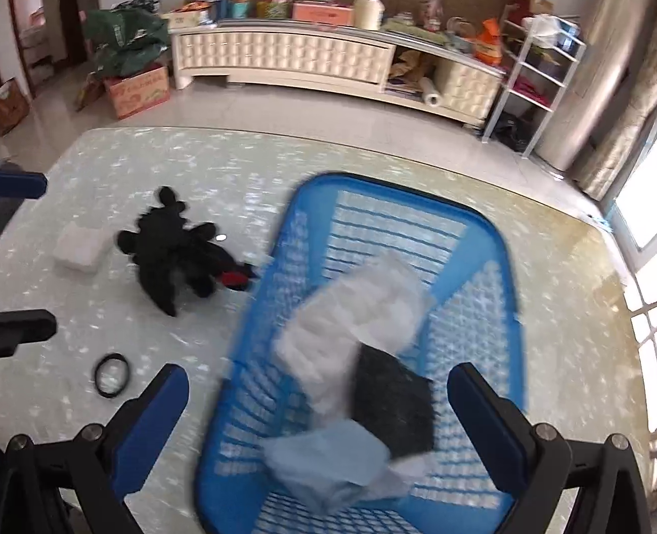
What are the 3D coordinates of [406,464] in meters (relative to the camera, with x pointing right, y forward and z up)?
(0.054, 0.173, -0.132)

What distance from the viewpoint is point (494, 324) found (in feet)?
0.621

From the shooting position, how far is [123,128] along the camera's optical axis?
43.7 cm

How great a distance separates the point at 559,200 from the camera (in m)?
1.272

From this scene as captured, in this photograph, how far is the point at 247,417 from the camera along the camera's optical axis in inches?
5.51

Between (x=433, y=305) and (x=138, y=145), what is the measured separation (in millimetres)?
492

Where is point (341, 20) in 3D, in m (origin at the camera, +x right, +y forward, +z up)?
(0.068, 1.044, 1.084)

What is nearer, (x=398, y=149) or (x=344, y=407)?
(x=344, y=407)

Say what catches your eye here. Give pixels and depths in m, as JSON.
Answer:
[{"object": "white cloth", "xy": [352, 315], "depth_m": 0.215}, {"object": "light blue cloth", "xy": [327, 462], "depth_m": 0.157}, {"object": "cream cabinet", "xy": [287, 55], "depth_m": 1.212}, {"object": "blue plastic basket", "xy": [493, 255], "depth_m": 0.208}, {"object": "white block", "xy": [77, 249], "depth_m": 0.274}]

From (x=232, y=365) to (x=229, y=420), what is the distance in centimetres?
2.6

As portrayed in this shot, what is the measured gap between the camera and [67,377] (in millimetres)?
209

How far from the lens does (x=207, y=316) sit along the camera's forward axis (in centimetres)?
27.4

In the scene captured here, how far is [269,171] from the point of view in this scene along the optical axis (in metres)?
0.399

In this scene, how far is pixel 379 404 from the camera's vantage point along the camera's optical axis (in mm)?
188

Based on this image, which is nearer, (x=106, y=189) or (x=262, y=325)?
(x=262, y=325)

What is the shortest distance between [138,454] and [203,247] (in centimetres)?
22.3

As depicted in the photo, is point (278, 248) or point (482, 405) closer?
point (482, 405)

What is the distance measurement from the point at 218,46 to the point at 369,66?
739 millimetres
